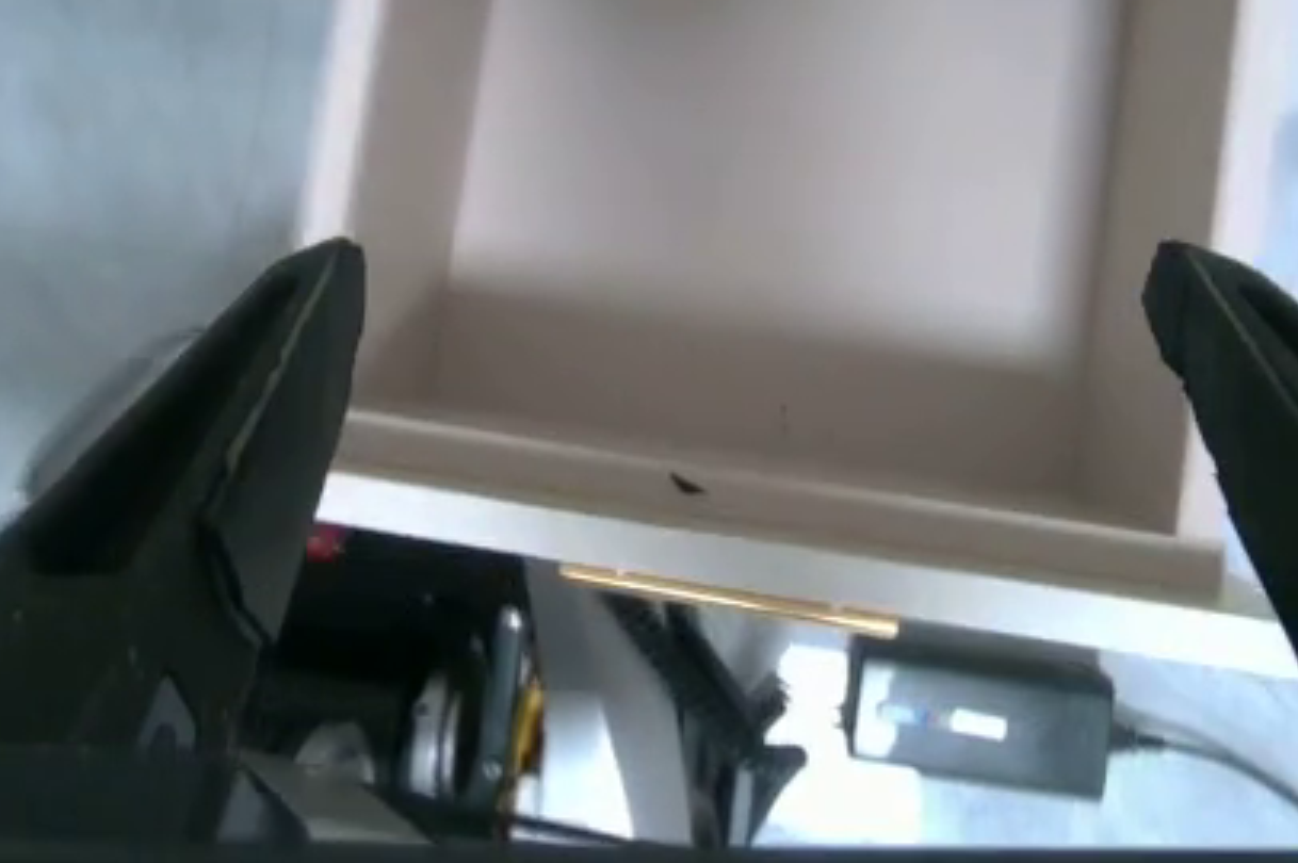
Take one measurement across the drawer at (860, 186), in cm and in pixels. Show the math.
Actual size ≈ 36.0 cm
Edges: (312, 173), (1261, 196)
Apparent size = √((1261 - 312)² + (196 - 173)²) = 949 px
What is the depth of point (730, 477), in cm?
38.6
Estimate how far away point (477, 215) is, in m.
0.539
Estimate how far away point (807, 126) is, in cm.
53.5
